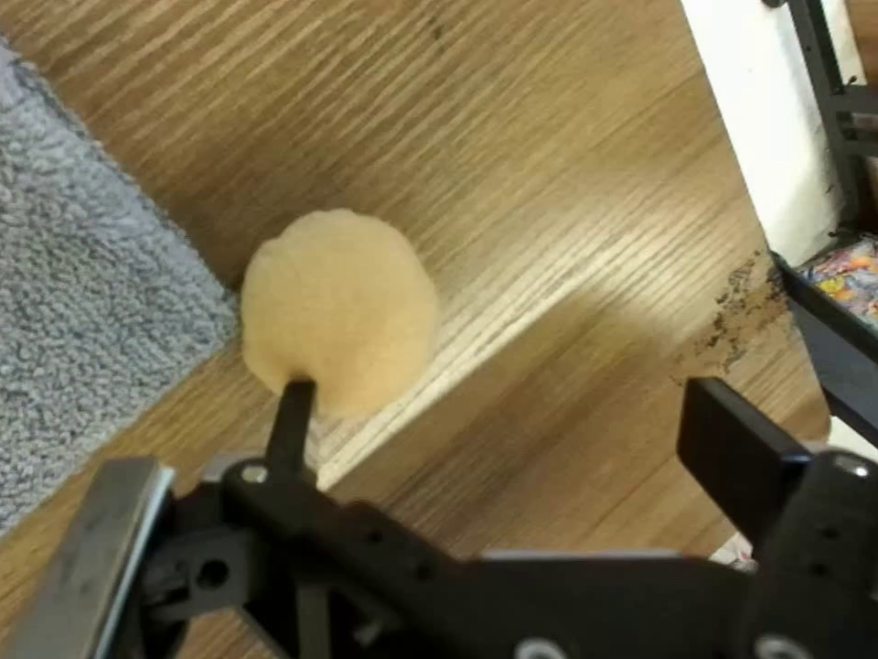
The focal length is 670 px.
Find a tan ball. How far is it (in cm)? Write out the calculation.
Pixel: (338, 305)
Edges: (340, 210), (340, 416)
Apparent span = 416 − 210 = 206 px
Physical span ≈ 5.2 cm
Distance from the camera = focal length × physical span / apparent span = 670 × 5.2 / 206 = 16.9 cm
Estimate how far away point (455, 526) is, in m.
0.238
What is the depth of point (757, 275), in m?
0.247
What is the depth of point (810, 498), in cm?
10.6
